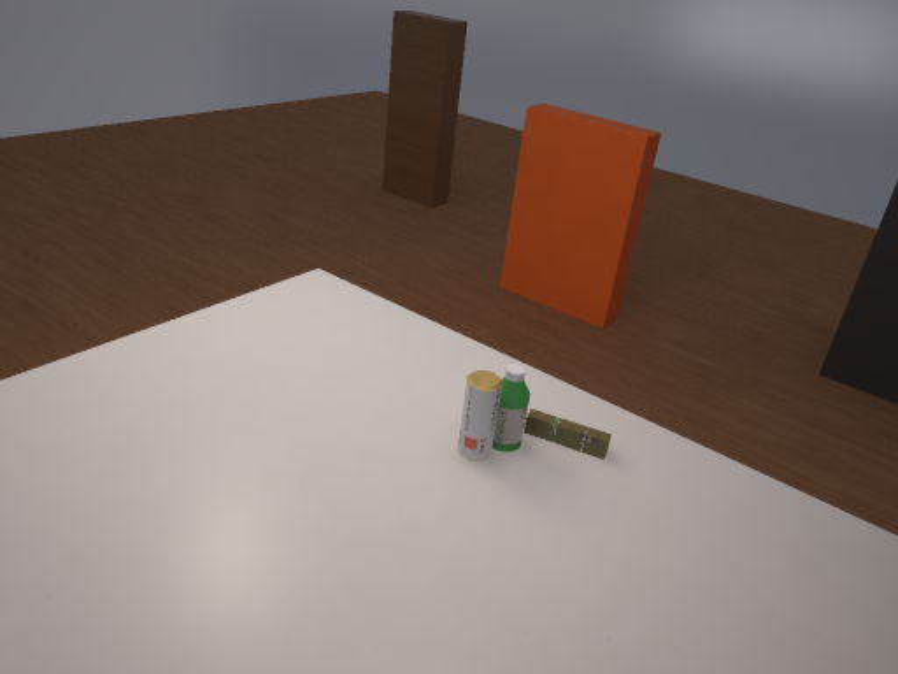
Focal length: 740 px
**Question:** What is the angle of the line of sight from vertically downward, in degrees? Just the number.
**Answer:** 61

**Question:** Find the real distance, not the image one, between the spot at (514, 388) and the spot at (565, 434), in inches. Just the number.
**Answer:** 5.1

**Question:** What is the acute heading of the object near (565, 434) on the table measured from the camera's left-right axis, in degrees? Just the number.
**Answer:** 23

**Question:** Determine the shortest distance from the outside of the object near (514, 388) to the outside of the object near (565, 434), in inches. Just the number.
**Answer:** 0.6

